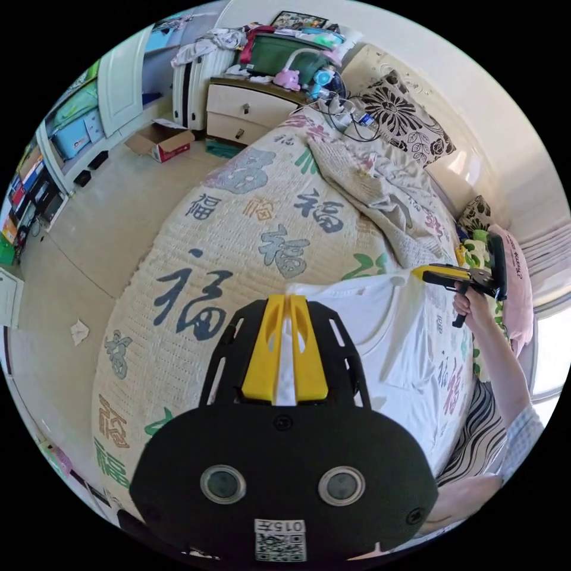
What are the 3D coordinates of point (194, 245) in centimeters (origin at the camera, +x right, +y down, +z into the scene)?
(-14.7, -7.0, 23.0)

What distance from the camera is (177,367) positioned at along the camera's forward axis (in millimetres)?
182

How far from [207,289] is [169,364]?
0.12 m

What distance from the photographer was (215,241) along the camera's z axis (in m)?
0.24

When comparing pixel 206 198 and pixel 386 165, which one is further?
pixel 386 165

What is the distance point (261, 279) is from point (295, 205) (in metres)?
0.17

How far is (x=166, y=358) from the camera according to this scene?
18.0 centimetres

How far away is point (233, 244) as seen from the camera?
25.0 centimetres

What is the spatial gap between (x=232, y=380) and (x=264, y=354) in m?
0.02

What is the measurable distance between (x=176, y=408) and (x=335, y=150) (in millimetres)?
682

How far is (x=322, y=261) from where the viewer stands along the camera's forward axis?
0.30m

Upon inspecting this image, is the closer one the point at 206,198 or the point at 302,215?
the point at 206,198

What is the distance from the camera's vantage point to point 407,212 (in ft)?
1.58

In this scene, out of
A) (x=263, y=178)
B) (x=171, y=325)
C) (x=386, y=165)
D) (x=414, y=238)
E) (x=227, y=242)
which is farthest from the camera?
(x=386, y=165)

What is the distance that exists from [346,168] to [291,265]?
0.35 m

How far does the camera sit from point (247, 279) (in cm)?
24.5

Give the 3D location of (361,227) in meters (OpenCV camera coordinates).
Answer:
(0.174, -0.150, 0.358)

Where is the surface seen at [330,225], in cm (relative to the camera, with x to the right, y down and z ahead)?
(8.7, -13.5, 32.7)

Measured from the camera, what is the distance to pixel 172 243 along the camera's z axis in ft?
0.72

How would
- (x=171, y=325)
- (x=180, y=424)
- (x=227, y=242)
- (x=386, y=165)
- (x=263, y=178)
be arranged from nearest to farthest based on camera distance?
(x=180, y=424) < (x=171, y=325) < (x=227, y=242) < (x=263, y=178) < (x=386, y=165)

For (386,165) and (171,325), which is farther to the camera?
(386,165)

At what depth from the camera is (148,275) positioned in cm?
20.0

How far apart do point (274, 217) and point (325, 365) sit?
0.28 meters
